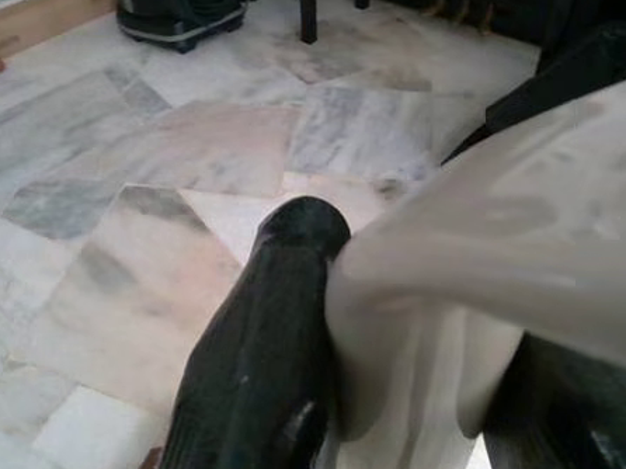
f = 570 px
(1) What's the camera's distance to the spot at pixel x=236, y=216? Roughly is fine. Use a full sentence.
Solution: Looking through the camera, the spot at pixel x=236, y=216 is about 109 centimetres away.
(2) How far away does the spot at pixel x=66, y=309 sit from the point where this was shot? Roughly is fine. Use a full sentence.
Solution: The picture puts the spot at pixel x=66, y=309 at a depth of 95 centimetres.
(3) depth from camera for the spot at pixel x=65, y=190
Roughly is fine. Tell me briefly.
Solution: The spot at pixel x=65, y=190 sits 115 centimetres from the camera.
(4) Please report the distance between the lens and the spot at pixel x=563, y=65. Roughly is fine. Use a full sentence.
Solution: Judging by eye, the spot at pixel x=563, y=65 is 104 centimetres from the camera.
(5) Is the spot at pixel x=89, y=222 out past 160 centimetres from the camera? Return a boolean.
Solution: False
(6) The spot at pixel x=341, y=187 — depth? Roughly is fine. Use a full sentence.
Solution: The picture puts the spot at pixel x=341, y=187 at a depth of 115 centimetres.
